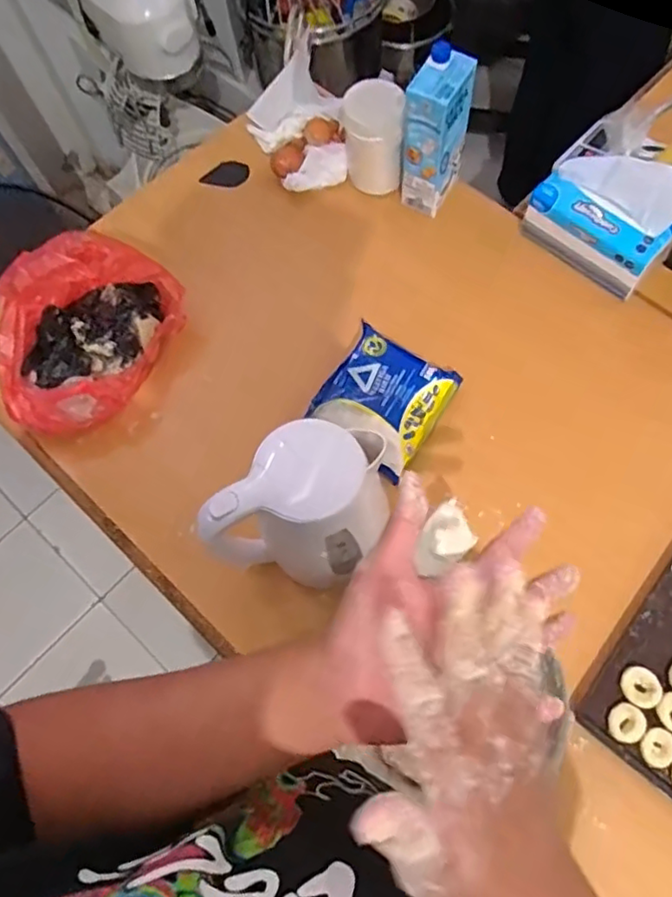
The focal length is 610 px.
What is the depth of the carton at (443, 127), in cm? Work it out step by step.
Opposite edges: (447, 42), (421, 211)
Actual span ~ 23.4 cm
Apparent span = sqrt((447 - 421)**2 + (211 - 42)**2) = 171 px
Depth = focal length * actual span / apparent span = 610 * 23.4 / 171 = 83.5 cm
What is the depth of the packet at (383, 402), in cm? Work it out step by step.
Opposite edges: (454, 370), (385, 476)
Actual span ~ 16.0 cm
Apparent span = sqrt((454 - 385)**2 + (476 - 370)**2) = 126 px
Depth = focal length * actual span / apparent span = 610 * 16.0 / 126 = 77.5 cm
